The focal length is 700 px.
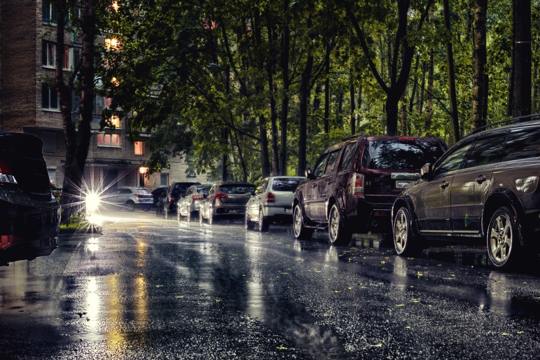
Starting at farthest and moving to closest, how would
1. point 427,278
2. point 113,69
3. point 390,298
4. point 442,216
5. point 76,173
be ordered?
point 113,69, point 76,173, point 442,216, point 427,278, point 390,298

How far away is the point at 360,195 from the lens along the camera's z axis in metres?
12.7

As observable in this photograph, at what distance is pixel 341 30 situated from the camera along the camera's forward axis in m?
21.0

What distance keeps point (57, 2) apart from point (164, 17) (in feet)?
20.1

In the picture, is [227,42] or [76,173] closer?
[76,173]

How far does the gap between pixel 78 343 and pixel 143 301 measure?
6.45ft

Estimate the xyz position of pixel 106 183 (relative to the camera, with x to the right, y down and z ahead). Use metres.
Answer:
(-15.36, 0.36, 65.44)

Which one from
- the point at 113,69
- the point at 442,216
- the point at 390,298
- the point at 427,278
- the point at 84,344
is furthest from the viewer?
the point at 113,69

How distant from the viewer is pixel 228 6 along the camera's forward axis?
28406mm

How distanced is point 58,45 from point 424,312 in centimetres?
2229

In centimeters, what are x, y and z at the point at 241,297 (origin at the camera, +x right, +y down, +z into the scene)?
(-30, 122, 724)

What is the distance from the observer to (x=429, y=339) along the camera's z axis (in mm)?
5160

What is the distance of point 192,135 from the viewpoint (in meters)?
46.0

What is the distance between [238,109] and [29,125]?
102 feet

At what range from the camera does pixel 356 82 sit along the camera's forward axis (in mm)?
21531

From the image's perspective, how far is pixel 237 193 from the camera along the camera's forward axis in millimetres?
25828

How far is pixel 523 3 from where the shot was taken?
13.2m

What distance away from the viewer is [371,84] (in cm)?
2411

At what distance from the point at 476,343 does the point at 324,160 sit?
10.9 m

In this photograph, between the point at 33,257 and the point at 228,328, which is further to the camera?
the point at 33,257

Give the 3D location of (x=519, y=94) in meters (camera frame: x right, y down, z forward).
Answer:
(4.68, -1.60, 13.04)

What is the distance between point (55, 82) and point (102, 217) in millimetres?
10337
